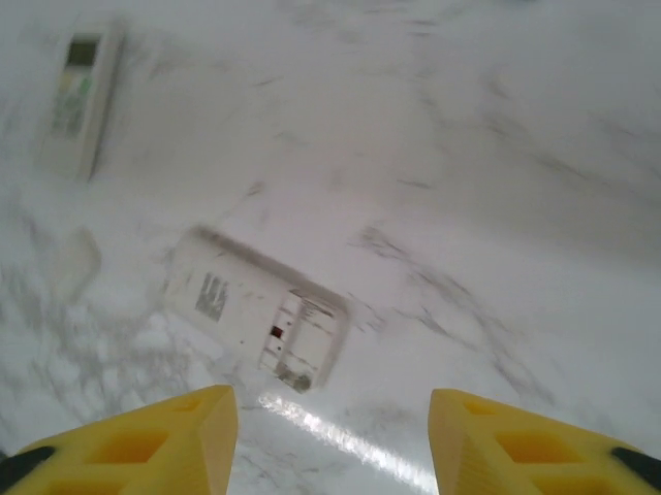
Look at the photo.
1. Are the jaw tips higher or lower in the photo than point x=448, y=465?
Higher.
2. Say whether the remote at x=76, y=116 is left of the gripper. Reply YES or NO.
YES.
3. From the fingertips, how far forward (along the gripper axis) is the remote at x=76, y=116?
Roughly 26.9 cm.
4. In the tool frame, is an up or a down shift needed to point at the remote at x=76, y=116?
Up.
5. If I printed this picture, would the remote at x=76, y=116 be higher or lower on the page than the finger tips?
Higher.
